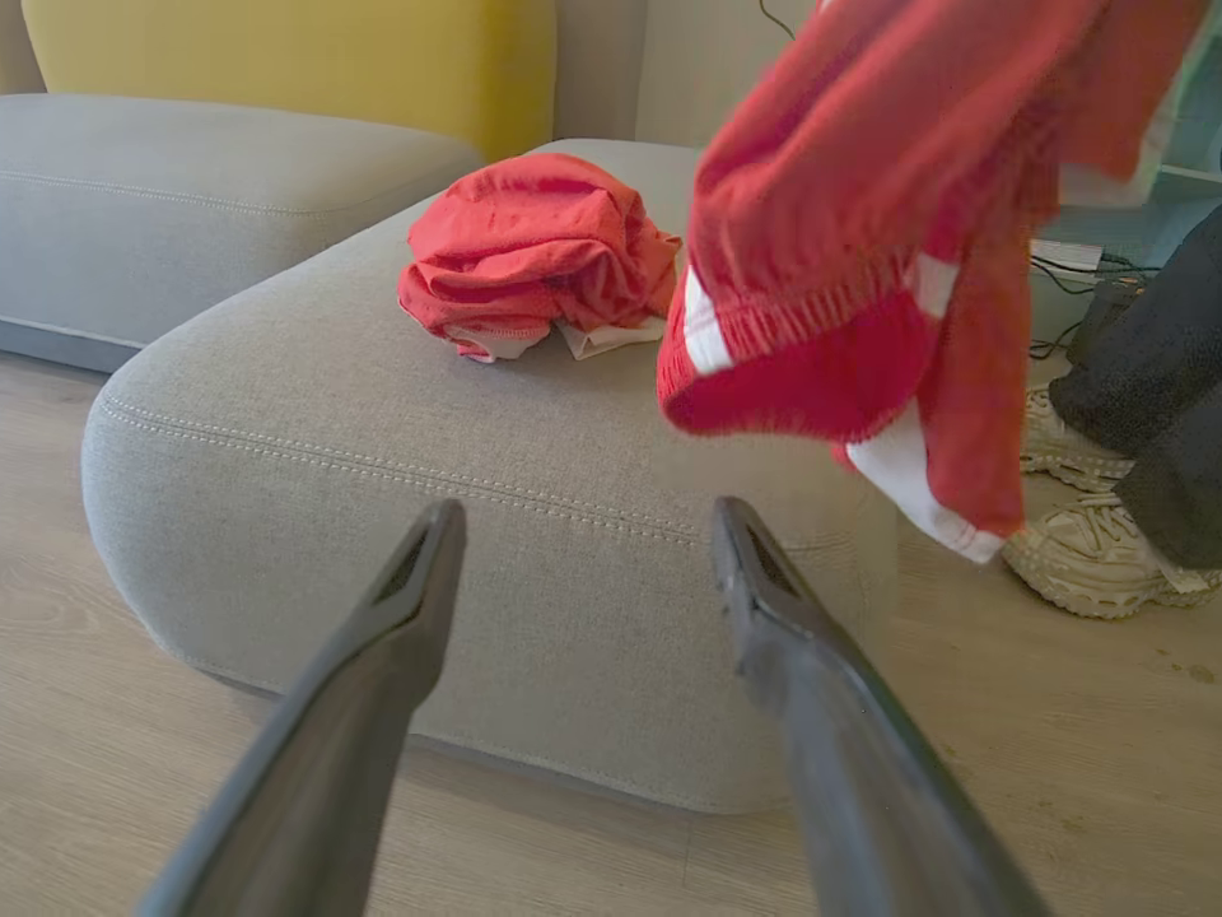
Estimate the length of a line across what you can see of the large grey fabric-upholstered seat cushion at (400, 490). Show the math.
Physical span: about 46.2 cm
Edges: (156, 343), (746, 700)
Span in pixels = sqrt((746 - 156)^2 + (700 - 343)^2) = 690 px
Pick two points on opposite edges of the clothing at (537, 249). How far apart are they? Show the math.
Physical span: about 10.2 cm
Edges: (532, 155), (542, 338)
Span in pixels = sqrt((542 - 532)^2 + (338 - 155)^2) = 183 px
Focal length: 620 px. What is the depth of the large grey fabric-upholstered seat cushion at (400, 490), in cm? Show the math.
Distance = focal length * physical span / span in pixels = 620 * 46.2 / 690 = 41.5 cm
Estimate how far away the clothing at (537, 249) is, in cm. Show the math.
Distance = focal length * physical span / span in pixels = 620 * 10.2 / 183 = 34.6 cm
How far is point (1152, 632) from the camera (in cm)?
76.7
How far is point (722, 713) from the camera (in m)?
0.373
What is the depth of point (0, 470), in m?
0.817
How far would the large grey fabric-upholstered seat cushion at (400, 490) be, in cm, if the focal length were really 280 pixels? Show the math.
Distance = focal length * physical span / span in pixels = 280 * 46.2 / 690 = 18.7 cm
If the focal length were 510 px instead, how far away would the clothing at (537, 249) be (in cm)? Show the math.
Distance = focal length * physical span / span in pixels = 510 * 10.2 / 183 = 28.4 cm
